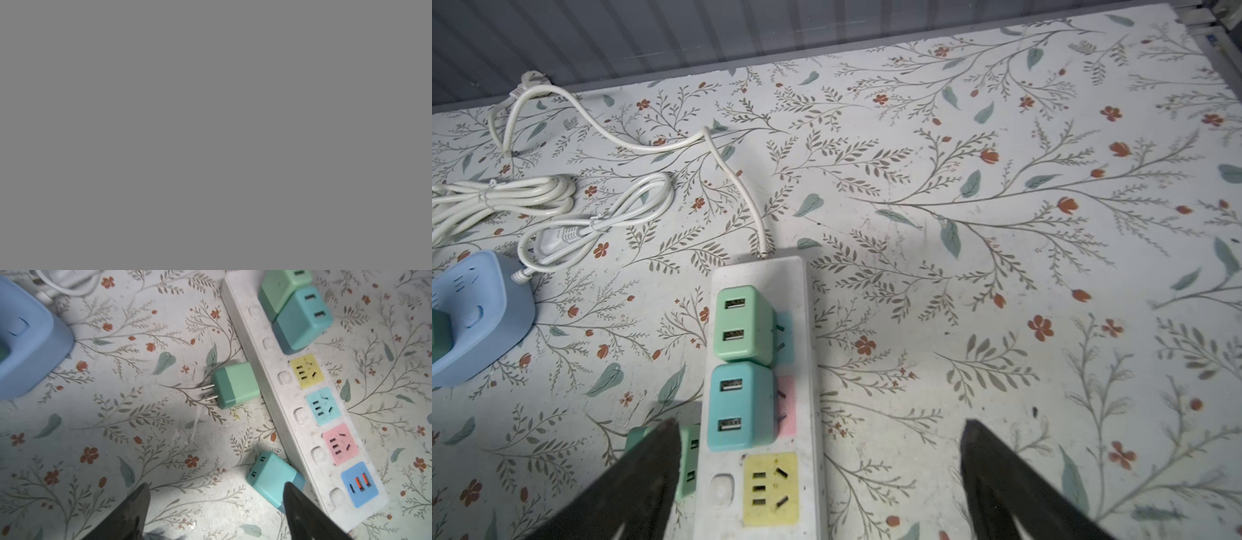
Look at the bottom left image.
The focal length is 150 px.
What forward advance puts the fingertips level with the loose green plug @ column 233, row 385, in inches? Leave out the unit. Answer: 3.7
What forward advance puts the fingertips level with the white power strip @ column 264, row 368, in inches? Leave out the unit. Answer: 4.3
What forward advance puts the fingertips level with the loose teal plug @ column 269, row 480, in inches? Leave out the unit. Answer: 1.7
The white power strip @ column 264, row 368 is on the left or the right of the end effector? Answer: right
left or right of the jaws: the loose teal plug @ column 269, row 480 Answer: right
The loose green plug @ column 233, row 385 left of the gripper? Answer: No
